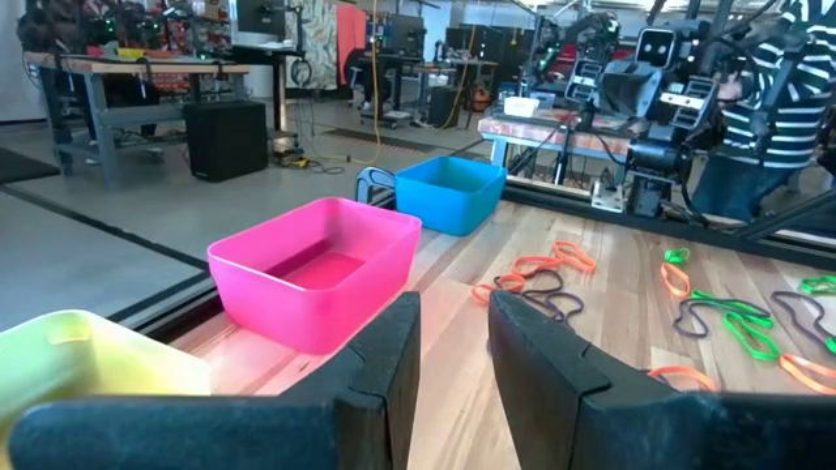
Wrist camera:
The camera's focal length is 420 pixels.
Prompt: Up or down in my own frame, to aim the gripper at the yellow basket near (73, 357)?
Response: To aim directly at the yellow basket near (73, 357), the end effector must shift, in its own frame, down.

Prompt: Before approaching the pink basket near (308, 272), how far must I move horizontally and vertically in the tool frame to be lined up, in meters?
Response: The sideways and vertical offset from the gripper's axis to the pink basket near (308, 272) is 0.132 meters to the left and 0.134 meters down.

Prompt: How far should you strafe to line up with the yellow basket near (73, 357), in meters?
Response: The left/right gap between the gripper fingers and the yellow basket near (73, 357) measures 0.219 meters to the left.

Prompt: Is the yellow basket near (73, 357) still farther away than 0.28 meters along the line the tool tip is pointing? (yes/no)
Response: No.

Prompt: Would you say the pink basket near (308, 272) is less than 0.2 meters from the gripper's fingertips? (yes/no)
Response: No.

